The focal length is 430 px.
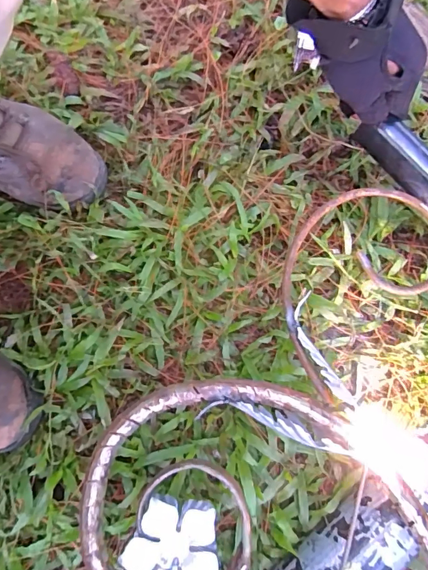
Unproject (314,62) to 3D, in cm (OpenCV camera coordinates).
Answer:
(12.8, -28.2, 54.0)

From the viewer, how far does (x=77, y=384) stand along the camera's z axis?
47.2cm

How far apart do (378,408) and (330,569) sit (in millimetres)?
151

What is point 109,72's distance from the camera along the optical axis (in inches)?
22.35

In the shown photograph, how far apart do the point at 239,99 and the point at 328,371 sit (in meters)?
0.375

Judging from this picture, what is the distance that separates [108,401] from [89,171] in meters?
0.266

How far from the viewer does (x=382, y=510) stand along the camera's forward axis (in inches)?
15.77

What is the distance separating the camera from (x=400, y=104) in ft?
1.359

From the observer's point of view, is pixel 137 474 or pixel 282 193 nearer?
pixel 137 474

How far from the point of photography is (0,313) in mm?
523

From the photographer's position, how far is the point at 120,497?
456 mm

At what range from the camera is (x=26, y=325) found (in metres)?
0.505

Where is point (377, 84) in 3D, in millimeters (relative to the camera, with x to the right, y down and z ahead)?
(141, -173, 364)

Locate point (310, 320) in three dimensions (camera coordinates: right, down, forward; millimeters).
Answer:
(112, 41, 491)

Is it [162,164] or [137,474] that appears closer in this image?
[137,474]

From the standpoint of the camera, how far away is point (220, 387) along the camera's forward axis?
0.392 metres

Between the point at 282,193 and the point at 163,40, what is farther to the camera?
the point at 163,40

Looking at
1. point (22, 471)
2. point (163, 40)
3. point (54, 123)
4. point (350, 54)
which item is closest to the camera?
point (350, 54)

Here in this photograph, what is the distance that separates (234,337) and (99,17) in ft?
1.508

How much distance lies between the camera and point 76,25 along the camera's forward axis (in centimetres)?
58.5

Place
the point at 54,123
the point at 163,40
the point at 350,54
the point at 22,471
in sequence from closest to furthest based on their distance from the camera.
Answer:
the point at 350,54 → the point at 22,471 → the point at 54,123 → the point at 163,40

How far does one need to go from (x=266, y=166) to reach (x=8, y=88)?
1.143 ft

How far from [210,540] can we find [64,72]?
55.2 cm
